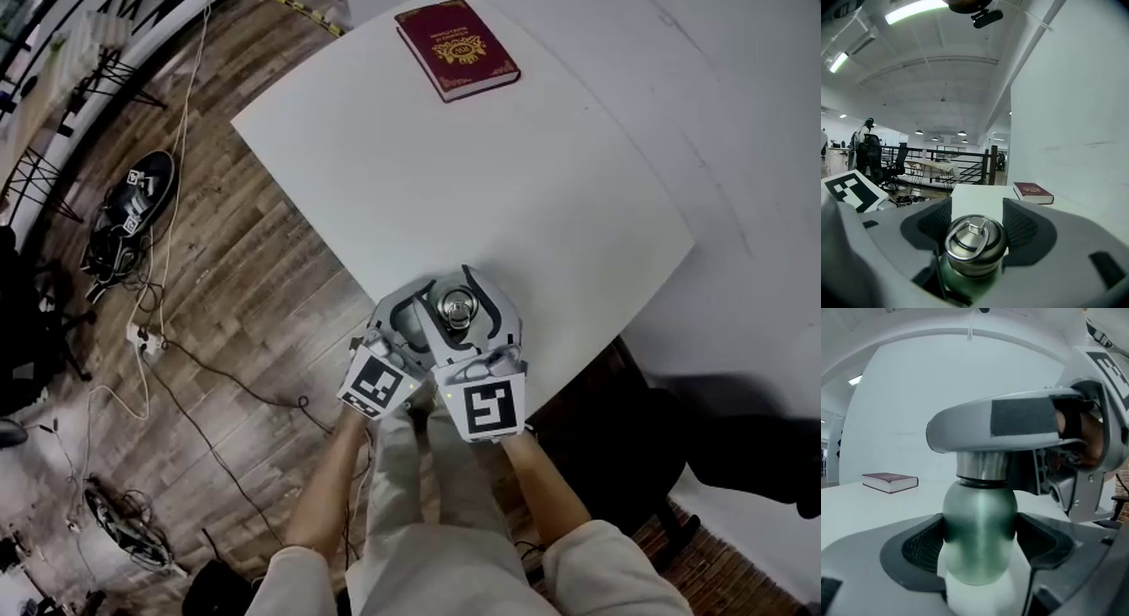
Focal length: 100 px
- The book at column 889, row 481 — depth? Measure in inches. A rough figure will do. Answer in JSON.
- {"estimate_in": 12}
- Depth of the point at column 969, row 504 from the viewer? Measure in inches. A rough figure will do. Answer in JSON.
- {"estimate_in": 3}
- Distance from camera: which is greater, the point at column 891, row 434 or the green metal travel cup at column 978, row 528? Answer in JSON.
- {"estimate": "point at column 891, row 434"}
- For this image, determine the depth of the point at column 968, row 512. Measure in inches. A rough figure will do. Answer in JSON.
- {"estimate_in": 3}
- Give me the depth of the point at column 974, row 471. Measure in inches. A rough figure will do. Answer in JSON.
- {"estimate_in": 3}
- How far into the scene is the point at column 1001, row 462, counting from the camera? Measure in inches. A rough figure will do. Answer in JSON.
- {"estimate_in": 3}
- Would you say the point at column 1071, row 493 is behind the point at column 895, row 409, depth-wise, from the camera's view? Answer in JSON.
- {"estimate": false}
